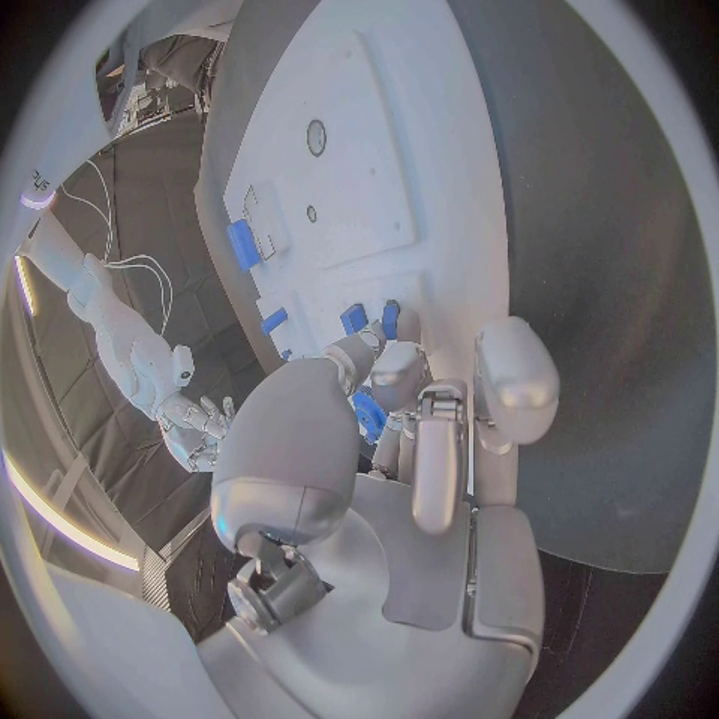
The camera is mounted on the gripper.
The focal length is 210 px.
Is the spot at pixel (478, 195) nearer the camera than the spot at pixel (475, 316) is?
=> yes
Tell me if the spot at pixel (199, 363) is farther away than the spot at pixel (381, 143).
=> yes
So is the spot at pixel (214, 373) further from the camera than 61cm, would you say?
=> yes
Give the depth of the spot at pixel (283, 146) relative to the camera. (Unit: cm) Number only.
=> 13.7
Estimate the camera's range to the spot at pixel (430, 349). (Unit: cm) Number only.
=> 14.7
